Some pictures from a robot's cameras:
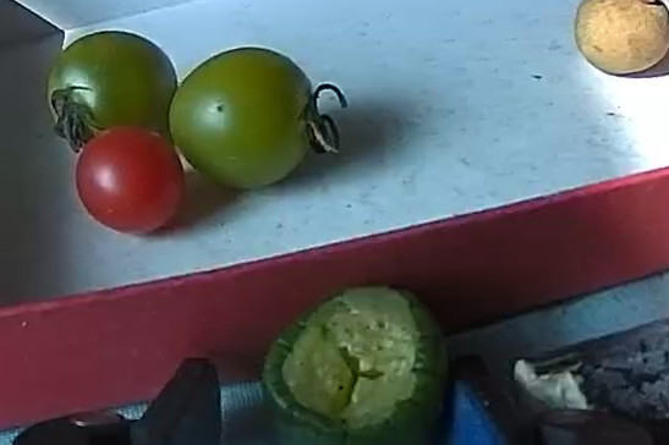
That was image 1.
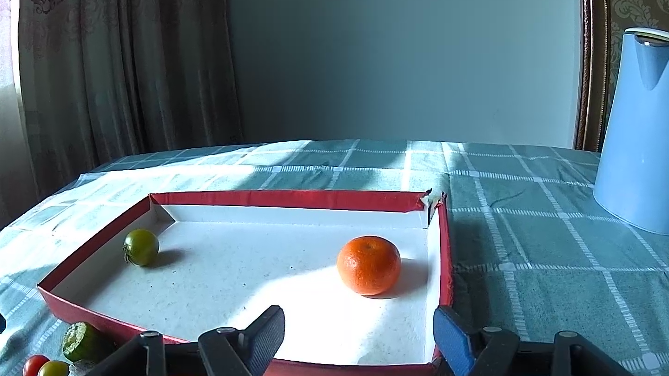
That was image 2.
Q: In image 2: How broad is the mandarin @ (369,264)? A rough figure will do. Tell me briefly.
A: That'd be about 4 centimeters.
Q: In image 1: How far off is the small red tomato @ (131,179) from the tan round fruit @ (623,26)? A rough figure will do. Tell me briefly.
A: About 14 centimeters apart.
